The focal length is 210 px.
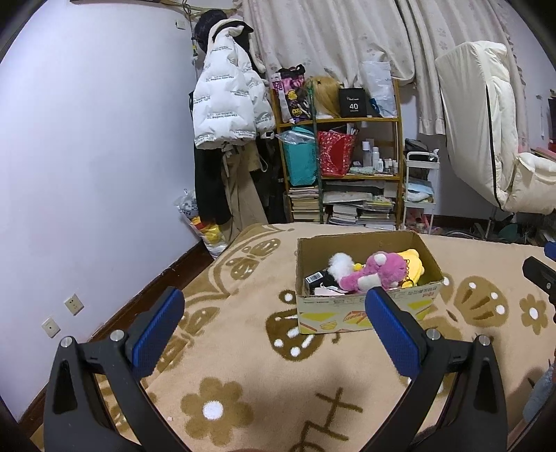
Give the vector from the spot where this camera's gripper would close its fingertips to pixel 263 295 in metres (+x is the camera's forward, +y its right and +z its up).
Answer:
(0.304, -0.023, -0.109)

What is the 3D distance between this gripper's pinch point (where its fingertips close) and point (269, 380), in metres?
0.247

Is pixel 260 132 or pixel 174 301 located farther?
pixel 260 132

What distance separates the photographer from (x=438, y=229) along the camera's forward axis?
1.174 metres

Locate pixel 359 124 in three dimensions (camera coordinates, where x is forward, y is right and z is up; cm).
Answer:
(120.1, 54.4, 66.2)

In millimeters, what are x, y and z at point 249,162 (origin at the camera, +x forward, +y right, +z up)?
(1207, -150, 375)

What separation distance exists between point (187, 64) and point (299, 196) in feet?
4.079

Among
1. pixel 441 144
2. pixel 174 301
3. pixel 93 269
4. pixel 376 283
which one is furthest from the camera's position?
pixel 441 144

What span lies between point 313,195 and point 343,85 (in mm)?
689

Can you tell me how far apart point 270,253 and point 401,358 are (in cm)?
53.3

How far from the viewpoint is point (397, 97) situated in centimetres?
81.5

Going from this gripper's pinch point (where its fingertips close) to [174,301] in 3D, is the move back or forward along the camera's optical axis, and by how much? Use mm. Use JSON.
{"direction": "back", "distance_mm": 39}

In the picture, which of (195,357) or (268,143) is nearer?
(195,357)

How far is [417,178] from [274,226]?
3.370ft

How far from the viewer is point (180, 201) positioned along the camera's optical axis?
1.197m

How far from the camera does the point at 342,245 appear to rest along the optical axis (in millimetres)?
399

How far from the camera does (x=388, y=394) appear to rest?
0.680ft

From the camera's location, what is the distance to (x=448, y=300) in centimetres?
31.6

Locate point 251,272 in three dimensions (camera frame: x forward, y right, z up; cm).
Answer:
(52.3, -5.8, -11.2)

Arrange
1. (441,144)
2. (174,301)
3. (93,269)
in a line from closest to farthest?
(174,301) → (93,269) → (441,144)

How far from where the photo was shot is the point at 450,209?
3.783 feet

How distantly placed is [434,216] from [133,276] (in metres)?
1.989

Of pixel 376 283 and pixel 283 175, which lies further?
pixel 283 175

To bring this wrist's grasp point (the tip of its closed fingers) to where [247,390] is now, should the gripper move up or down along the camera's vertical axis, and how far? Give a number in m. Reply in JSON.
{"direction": "down", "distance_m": 0.216}

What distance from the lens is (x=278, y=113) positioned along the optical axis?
1.071m

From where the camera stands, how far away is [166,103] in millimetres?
1042

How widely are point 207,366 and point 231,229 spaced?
1052 millimetres
